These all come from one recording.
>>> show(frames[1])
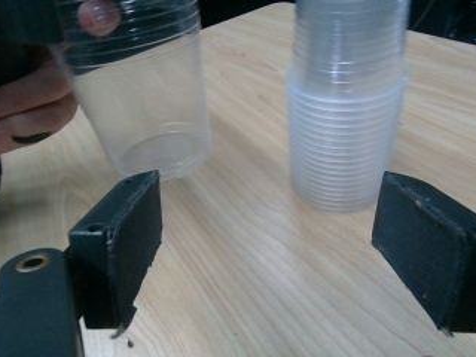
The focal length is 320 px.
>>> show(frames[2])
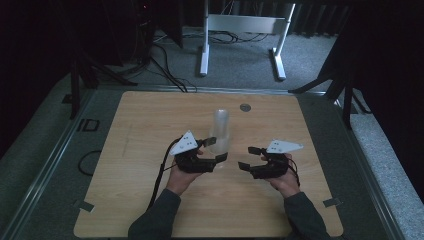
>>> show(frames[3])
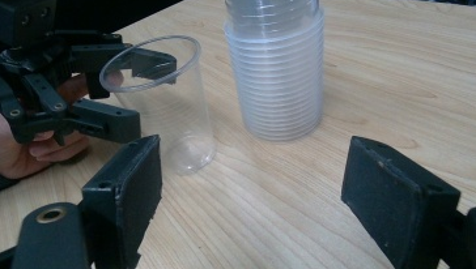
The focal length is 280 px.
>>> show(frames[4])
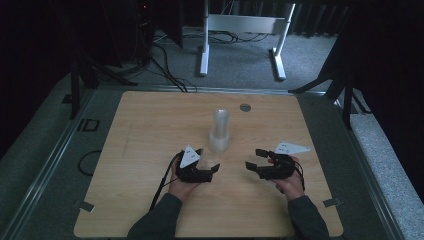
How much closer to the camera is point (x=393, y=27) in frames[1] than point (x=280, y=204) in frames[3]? 4.2cm
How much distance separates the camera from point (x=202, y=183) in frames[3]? 22.2cm
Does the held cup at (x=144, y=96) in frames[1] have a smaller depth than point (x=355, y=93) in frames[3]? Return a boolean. true
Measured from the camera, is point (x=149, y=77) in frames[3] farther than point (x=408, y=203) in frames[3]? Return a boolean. true
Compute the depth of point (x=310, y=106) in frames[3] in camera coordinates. 22.4cm
